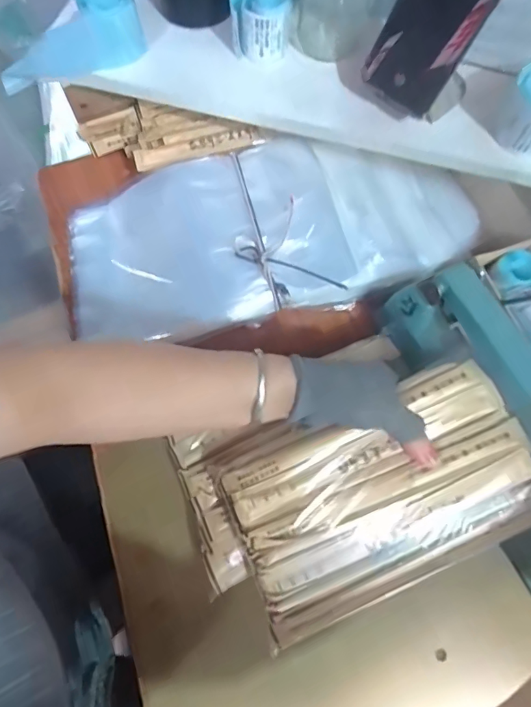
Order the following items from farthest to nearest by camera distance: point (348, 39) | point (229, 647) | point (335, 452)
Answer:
point (348, 39)
point (229, 647)
point (335, 452)

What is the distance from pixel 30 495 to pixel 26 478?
0.070 ft

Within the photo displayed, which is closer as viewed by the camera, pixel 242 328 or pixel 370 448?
pixel 370 448

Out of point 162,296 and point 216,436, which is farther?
point 162,296

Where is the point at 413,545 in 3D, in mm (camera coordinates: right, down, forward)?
(113, 146, 355)

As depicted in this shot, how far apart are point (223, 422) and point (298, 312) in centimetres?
19.1

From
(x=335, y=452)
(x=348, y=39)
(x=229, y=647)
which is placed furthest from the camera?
(x=348, y=39)

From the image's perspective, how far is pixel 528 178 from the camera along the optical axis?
430 mm

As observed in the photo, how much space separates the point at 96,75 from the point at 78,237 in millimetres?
177

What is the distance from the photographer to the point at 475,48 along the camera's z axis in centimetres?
43.1

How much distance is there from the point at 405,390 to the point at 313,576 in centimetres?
16.2

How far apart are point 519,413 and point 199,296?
1.026ft

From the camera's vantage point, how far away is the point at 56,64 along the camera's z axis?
455mm

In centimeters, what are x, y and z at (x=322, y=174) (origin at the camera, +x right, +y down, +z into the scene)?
(6.3, -20.2, 49.2)

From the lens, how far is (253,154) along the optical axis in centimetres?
49.7

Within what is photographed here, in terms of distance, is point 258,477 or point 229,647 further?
point 229,647

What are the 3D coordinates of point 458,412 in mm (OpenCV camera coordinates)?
(155, 47, 369)

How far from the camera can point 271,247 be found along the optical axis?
0.467m

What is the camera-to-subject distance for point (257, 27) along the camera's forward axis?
1.404 feet

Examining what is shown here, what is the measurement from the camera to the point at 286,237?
468mm

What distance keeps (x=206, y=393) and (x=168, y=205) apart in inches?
9.89

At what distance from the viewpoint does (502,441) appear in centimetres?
36.2

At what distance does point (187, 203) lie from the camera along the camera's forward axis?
478mm
